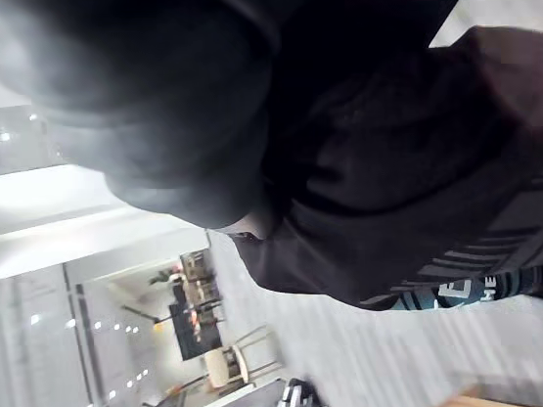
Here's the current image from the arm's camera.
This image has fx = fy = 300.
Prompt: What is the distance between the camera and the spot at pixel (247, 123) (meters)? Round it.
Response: Close to 0.06m.

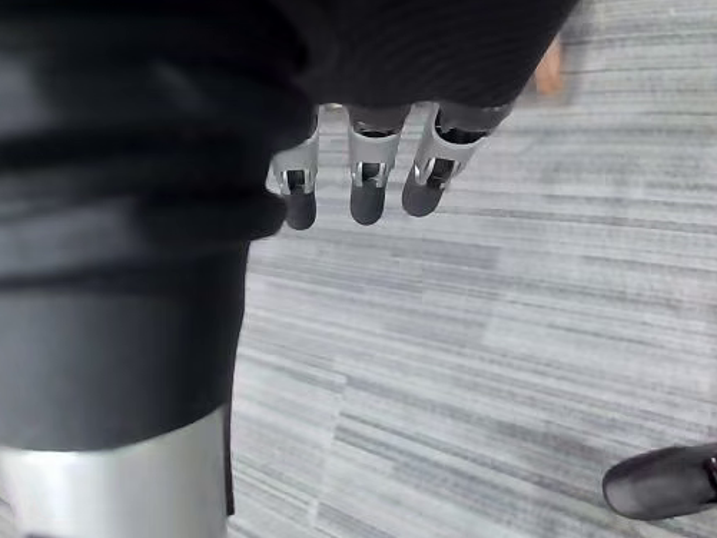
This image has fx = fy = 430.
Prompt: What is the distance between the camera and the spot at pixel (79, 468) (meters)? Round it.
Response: Close to 0.05m.

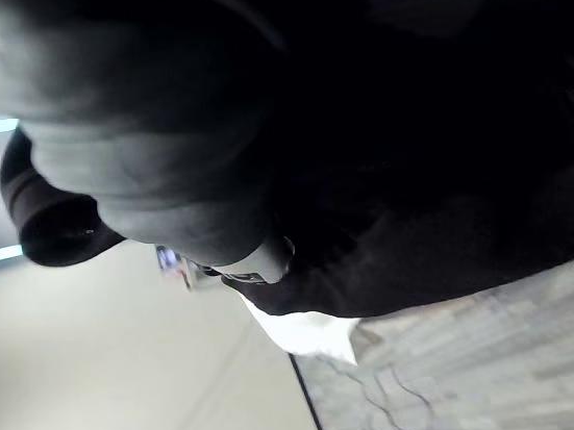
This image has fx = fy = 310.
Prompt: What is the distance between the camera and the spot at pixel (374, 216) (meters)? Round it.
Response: Close to 0.11m.

